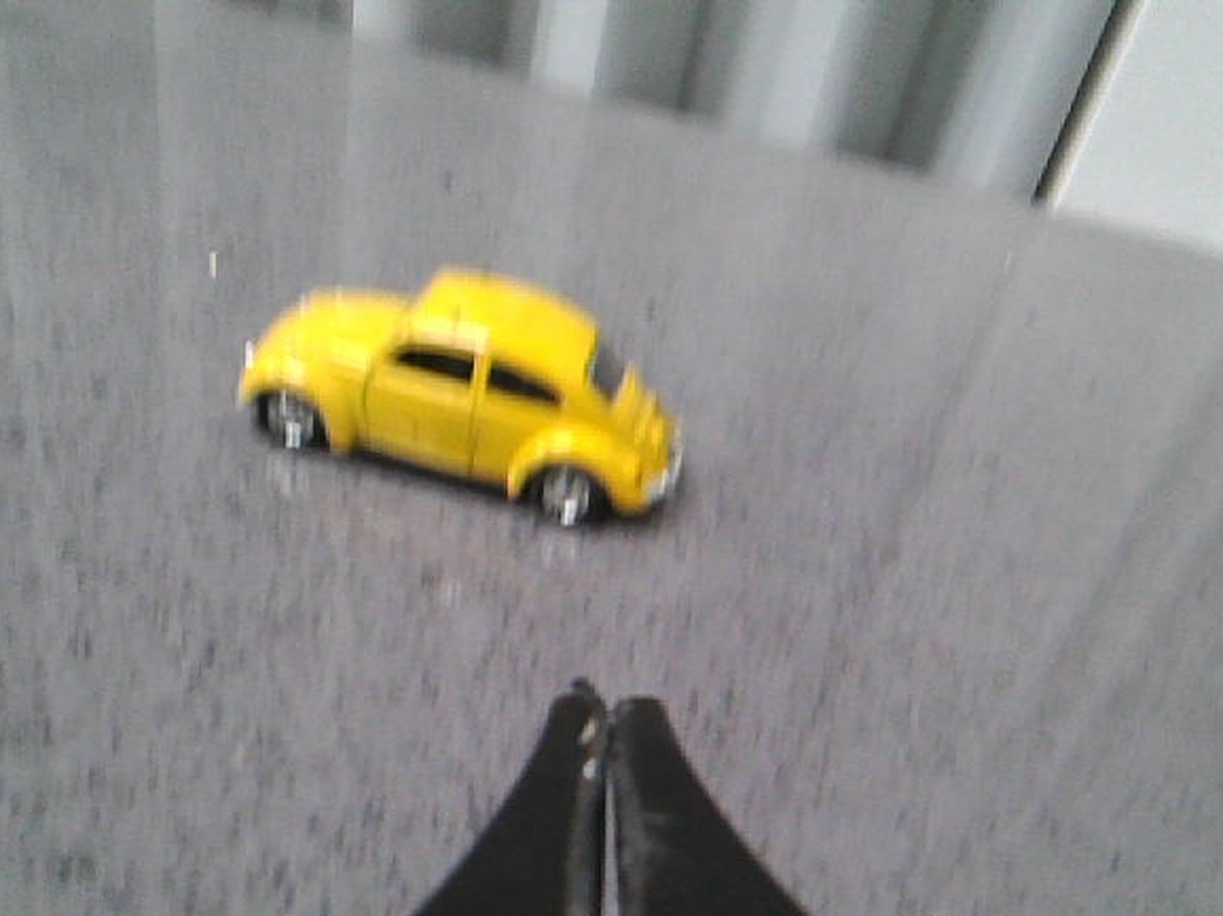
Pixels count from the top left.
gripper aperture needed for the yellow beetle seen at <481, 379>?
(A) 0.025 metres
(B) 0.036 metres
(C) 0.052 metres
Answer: C
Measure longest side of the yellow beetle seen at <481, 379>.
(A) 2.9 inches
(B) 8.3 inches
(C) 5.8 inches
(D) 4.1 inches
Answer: D
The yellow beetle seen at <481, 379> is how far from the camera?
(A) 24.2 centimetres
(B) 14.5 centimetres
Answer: A
